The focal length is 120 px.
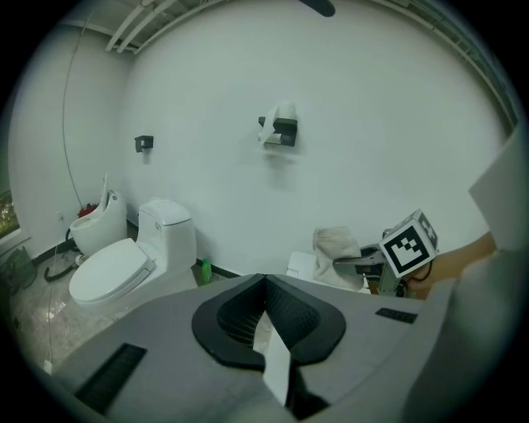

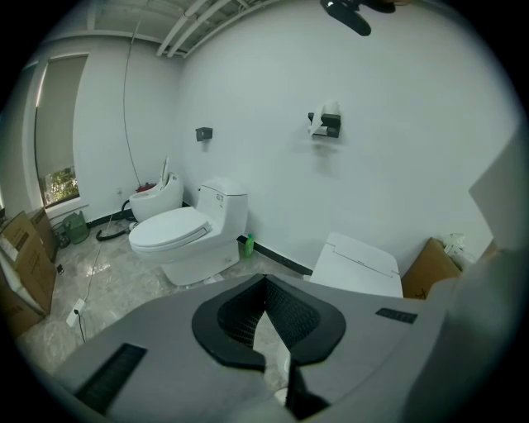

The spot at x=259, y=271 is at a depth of 983 mm.
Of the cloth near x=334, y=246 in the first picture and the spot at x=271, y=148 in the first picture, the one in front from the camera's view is the cloth near x=334, y=246 in the first picture.
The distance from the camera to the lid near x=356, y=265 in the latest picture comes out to 427 mm.
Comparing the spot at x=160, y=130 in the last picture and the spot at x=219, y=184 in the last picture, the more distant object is the spot at x=160, y=130 in the last picture.
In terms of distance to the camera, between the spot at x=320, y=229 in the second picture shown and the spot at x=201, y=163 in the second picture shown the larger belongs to the spot at x=201, y=163 in the second picture shown.
